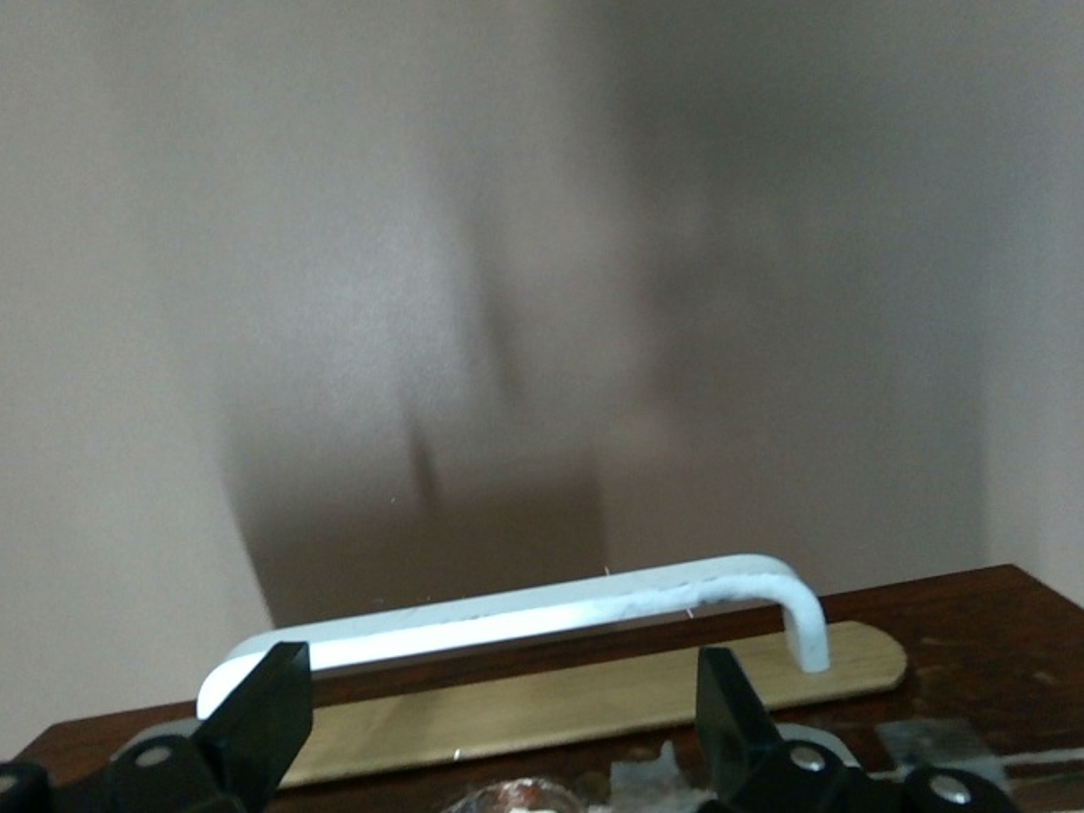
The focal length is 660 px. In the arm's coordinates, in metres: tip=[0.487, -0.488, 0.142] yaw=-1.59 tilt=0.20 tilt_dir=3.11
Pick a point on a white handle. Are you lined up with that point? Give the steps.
White handle: pixel (525, 619)
Where the gripper would land: (509, 626)
Gap right in the picture ≈ 0.004 m
Gap up in the picture ≈ 0.002 m
Picture right, in the arm's axes = (cos(yaw), sin(yaw)) = (cos(-1.59), sin(-1.59)) = (-0.019, -1.000)
Picture up, in the arm's axes = (-sin(yaw), cos(yaw)) = (1.000, -0.019)
Move = gap right · picture right + gap up · picture up = 0.004 · (-0.019, -1.000) + 0.002 · (1.000, -0.019) = (0.002, -0.004) m
Goal = tip + move = (0.487, -0.488) + (0.002, -0.004) = (0.489, -0.492) m
Length of the move = √(0.002² + (-0.004)²) = 0.004 m
Lined up (within 0.02 m)? 0.004 < 0.02, so yes
